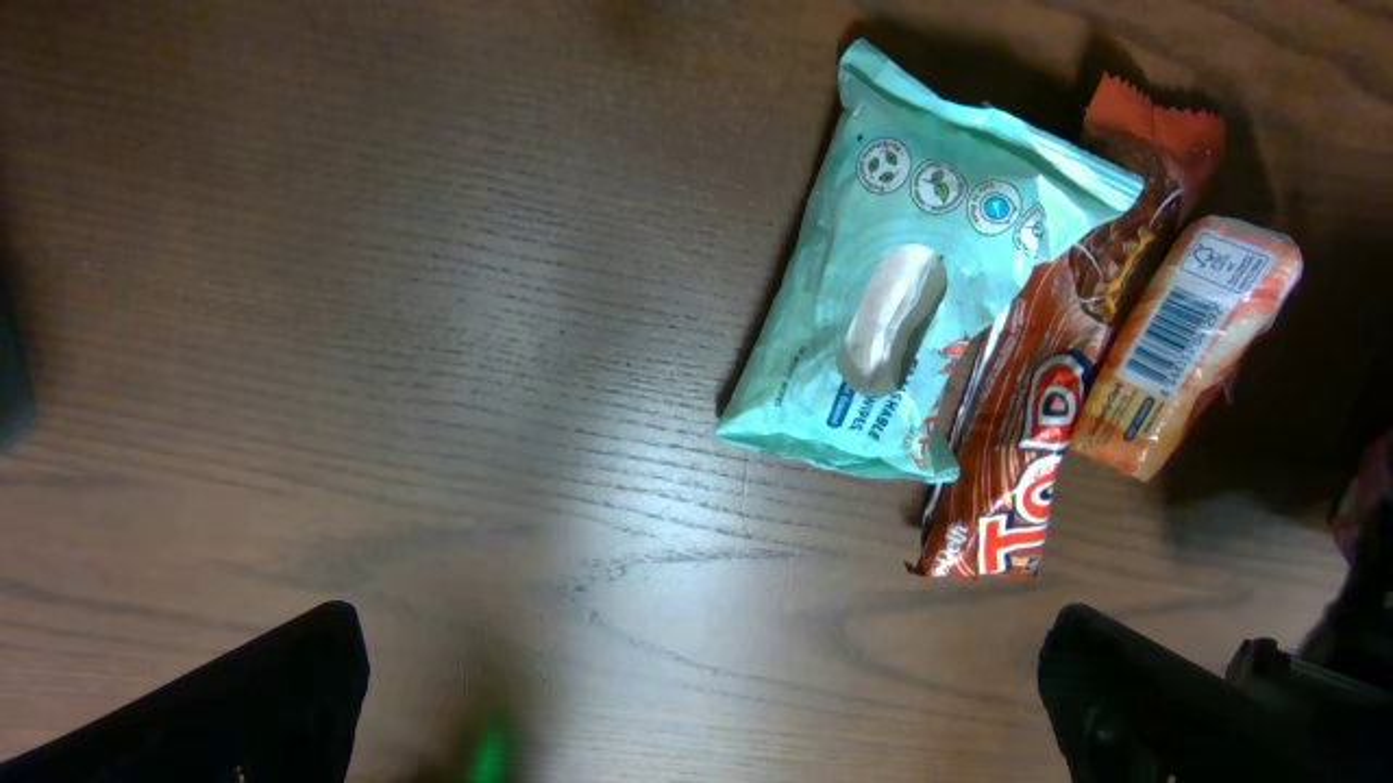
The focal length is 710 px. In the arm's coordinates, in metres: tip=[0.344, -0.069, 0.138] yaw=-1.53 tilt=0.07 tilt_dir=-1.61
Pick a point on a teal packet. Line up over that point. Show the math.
Teal packet: pixel (954, 196)
Where the gripper would land: (669, 292)
Error right in the picture ≈ 0.072 m
Error up in the picture ≈ 0.039 m
Picture right, in the arm's axes = (cos(yaw), sin(yaw)) = (cos(-1.53), sin(-1.53)) = (0.041, -0.999)
Picture up, in the arm's axes = (-sin(yaw), cos(yaw)) = (0.999, 0.041)
Move = error right · picture right + error up · picture up = 0.072 · (0.041, -0.999) + 0.039 · (0.999, 0.041) = (0.042, -0.070) m
Target = tip + move = (0.344, -0.069) + (0.042, -0.070) = (0.386, -0.139) m
Distance to move = √(0.042² + (-0.070)²) = 0.082 m
Lined up already (within 0.02 m)? 0.082 ≥ 0.02, so no
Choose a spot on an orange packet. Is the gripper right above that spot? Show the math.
Orange packet: pixel (1226, 279)
Where the gripper would land: (669, 292)
Error right in the picture ≈ 0.157 m
Error up in the picture ≈ 0.016 m
Picture right, in the arm's axes = (cos(yaw), sin(yaw)) = (cos(-1.53), sin(-1.53)) = (0.041, -0.999)
Picture up, in the arm's axes = (-sin(yaw), cos(yaw)) = (0.999, 0.041)
Move = error right · picture right + error up · picture up = 0.157 · (0.041, -0.999) + 0.016 · (0.999, 0.041) = (0.022, -0.156) m
Target = tip + move = (0.344, -0.069) + (0.022, -0.156) = (0.366, -0.225) m
Distance to move = √(0.022² + (-0.156)²) = 0.158 m
Lined up (within 0.02 m)? 0.158 ≥ 0.02, so no
